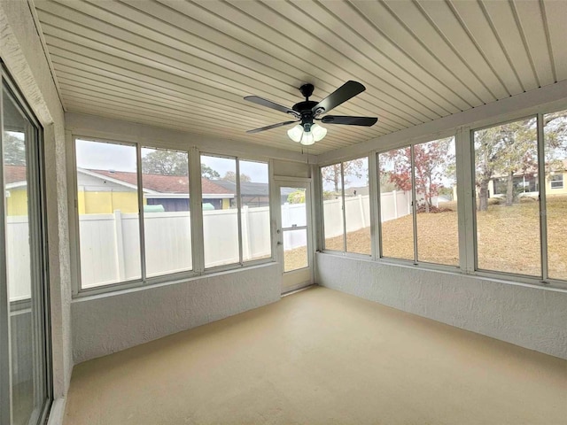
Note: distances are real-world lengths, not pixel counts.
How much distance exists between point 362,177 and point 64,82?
3777 mm

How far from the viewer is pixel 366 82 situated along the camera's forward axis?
219 centimetres

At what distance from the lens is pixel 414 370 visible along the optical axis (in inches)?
88.7

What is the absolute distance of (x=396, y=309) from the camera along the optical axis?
11.8ft

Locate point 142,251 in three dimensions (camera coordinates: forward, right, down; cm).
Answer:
(304, -170, 46)

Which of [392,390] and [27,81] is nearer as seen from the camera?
[27,81]

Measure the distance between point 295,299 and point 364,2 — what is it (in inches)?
150

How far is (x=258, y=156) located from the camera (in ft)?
13.4

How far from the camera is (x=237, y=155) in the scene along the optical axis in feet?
12.8

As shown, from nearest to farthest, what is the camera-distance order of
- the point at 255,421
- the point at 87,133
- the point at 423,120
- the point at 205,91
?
the point at 255,421
the point at 205,91
the point at 87,133
the point at 423,120

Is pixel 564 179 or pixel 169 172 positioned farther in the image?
pixel 169 172

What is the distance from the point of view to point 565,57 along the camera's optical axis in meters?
1.93

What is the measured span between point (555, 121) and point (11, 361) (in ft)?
14.6

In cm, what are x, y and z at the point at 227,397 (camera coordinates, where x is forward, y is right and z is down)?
(200, -45, 147)

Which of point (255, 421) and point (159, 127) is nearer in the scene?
point (255, 421)

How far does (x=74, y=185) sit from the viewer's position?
2.65m

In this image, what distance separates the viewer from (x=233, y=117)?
290cm

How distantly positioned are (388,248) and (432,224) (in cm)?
75

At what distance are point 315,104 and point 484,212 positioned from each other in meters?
2.40

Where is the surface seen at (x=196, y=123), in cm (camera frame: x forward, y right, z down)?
(306, -106, -108)

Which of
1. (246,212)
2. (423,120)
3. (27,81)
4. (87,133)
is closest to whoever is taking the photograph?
(27,81)

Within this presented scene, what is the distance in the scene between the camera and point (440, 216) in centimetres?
327

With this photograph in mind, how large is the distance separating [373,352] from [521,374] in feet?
3.89
